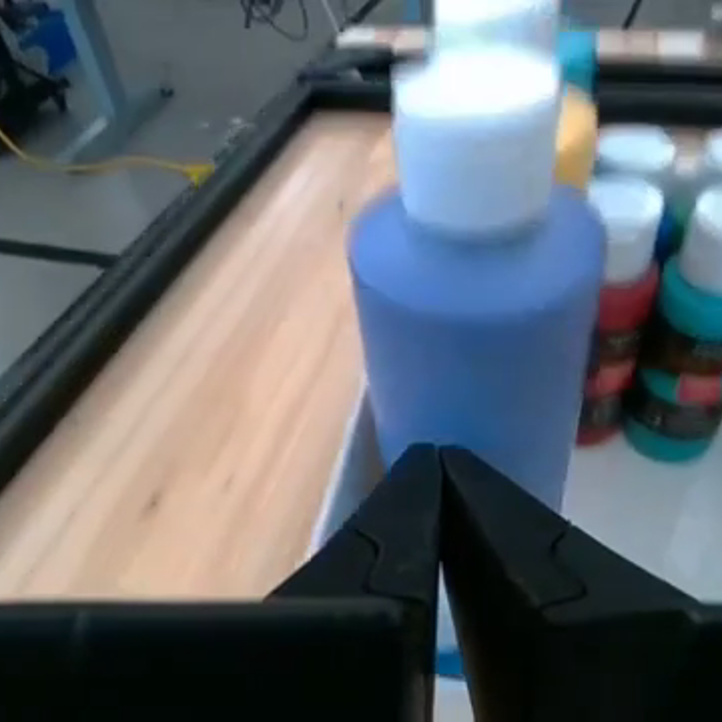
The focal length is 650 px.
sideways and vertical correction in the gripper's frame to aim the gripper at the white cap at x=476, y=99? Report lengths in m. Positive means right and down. 0.005, -0.060
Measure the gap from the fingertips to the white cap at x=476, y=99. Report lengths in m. 0.061
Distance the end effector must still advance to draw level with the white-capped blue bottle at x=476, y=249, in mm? 16
